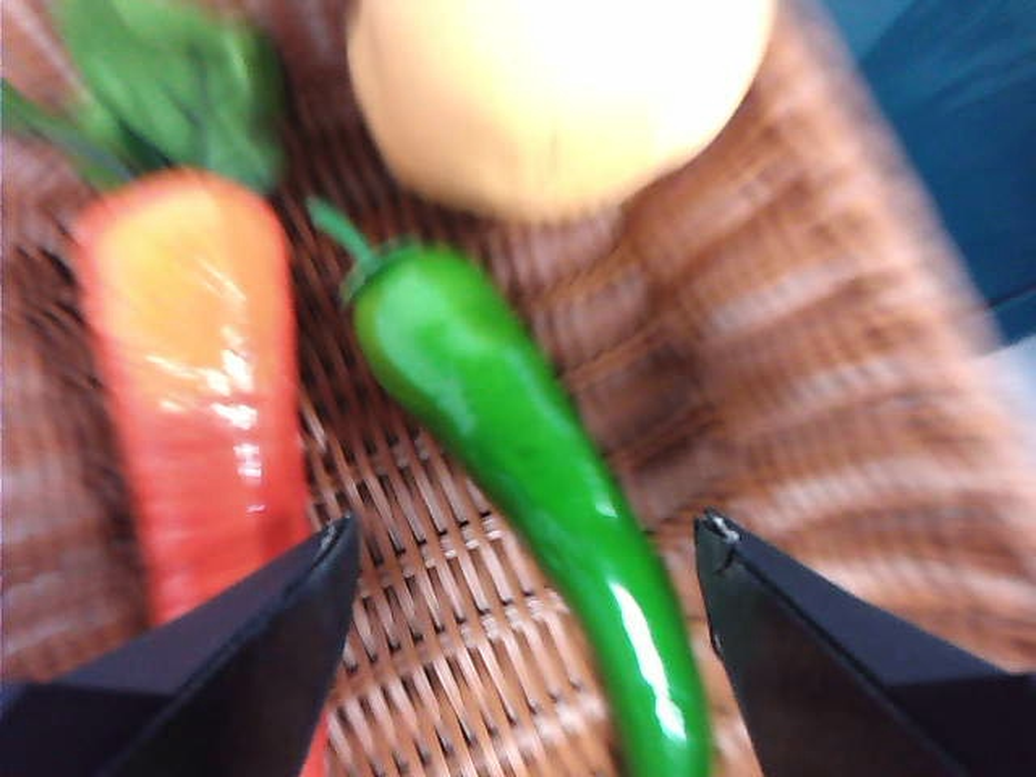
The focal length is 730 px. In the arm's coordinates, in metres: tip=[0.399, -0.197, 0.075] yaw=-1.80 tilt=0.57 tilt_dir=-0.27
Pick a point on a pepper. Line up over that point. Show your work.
Pepper: at (513, 462)
Where the gripper would land: (527, 539)
Gap right in the picture ≈ -0.003 m
Gap up in the picture ≈ 0.017 m
Picture right, in the arm's axes = (cos(yaw), sin(yaw)) = (cos(-1.80), sin(-1.80)) = (-0.227, -0.974)
Picture up, in the arm's axes = (-sin(yaw), cos(yaw)) = (0.974, -0.227)
Move = gap right × picture right + gap up × picture up = -0.003 × (-0.227, -0.974) + 0.017 × (0.974, -0.227) = (0.017, -0.001) m
New position = tip + move = (0.399, -0.197) + (0.017, -0.001) = (0.416, -0.198) m
Distance to move = √(0.017² + (-0.001)²) = 0.017 m
Lined up already (within 0.02 m)? 0.017 < 0.02, so yes
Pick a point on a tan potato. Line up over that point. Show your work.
Tan potato: at (557, 88)
Where the gripper would land: (527, 539)
Gap right in the picture ≈ 0.006 m
Gap up in the picture ≈ 0.085 m
Picture right, in the arm's axes = (cos(yaw), sin(yaw)) = (cos(-1.80), sin(-1.80)) = (-0.227, -0.974)
Picture up, in the arm's axes = (-sin(yaw), cos(yaw)) = (0.974, -0.227)
Move = gap right × picture right + gap up × picture up = 0.006 × (-0.227, -0.974) + 0.085 × (0.974, -0.227) = (0.081, -0.025) m
New position = tip + move = (0.399, -0.197) + (0.081, -0.025) = (0.480, -0.222) m
Distance to move = √(0.081² + (-0.025)²) = 0.085 m
Lined up already (within 0.02 m)? 0.085 ≥ 0.02, so no
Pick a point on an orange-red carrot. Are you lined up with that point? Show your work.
Orange-red carrot: at (191, 381)
Where the gripper would land: (527, 539)
Gap right in the picture ≈ -0.069 m
Gap up in the picture ≈ 0.033 m
Picture right, in the arm's axes = (cos(yaw), sin(yaw)) = (cos(-1.80), sin(-1.80)) = (-0.227, -0.974)
Picture up, in the arm's axes = (-sin(yaw), cos(yaw)) = (0.974, -0.227)
Move = gap right × picture right + gap up × picture up = -0.069 × (-0.227, -0.974) + 0.033 × (0.974, -0.227) = (0.048, 0.060) m
New position = tip + move = (0.399, -0.197) + (0.048, 0.060) = (0.447, -0.137) m
Distance to move = √(0.048² + 0.060²) = 0.077 m
Lined up (within 0.02 m)? 0.077 ≥ 0.02, so no
